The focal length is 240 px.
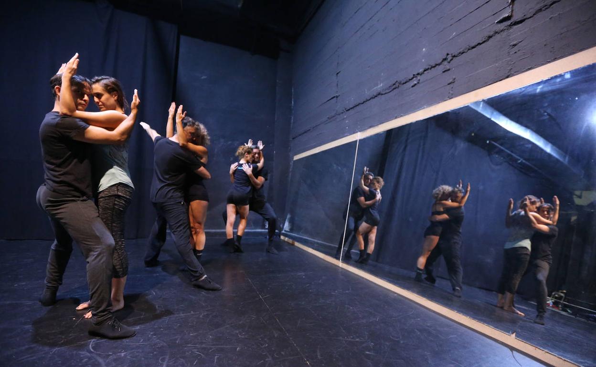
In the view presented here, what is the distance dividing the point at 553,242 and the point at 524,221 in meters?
0.15

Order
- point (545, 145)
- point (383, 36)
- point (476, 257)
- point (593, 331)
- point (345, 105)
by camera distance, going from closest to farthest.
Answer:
1. point (593, 331)
2. point (545, 145)
3. point (476, 257)
4. point (383, 36)
5. point (345, 105)

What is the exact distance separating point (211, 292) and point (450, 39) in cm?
275

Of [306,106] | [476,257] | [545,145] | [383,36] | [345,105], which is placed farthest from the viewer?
[306,106]

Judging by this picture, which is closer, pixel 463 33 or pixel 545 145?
pixel 545 145

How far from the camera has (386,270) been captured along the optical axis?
222 centimetres

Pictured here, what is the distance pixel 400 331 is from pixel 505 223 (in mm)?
895

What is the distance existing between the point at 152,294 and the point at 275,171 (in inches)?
130

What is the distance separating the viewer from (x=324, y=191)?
3354mm

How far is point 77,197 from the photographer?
1.25 meters

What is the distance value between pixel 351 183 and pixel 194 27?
13.2 ft

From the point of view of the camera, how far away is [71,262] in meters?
2.32

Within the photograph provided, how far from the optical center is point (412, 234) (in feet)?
6.64

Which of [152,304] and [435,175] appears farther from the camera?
[435,175]

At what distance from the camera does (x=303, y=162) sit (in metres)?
4.05

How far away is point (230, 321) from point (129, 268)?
4.68 ft

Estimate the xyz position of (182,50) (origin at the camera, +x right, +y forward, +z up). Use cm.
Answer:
(-201, 425, 232)

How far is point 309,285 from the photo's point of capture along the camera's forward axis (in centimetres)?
212

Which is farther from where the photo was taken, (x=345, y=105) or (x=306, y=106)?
(x=306, y=106)

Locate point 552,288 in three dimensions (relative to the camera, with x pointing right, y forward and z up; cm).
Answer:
(130, 125, -54)

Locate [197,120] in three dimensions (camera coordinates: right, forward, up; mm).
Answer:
(-1751, 4258, 1102)

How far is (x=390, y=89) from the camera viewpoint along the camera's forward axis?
256 cm

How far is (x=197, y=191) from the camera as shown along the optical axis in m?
2.31
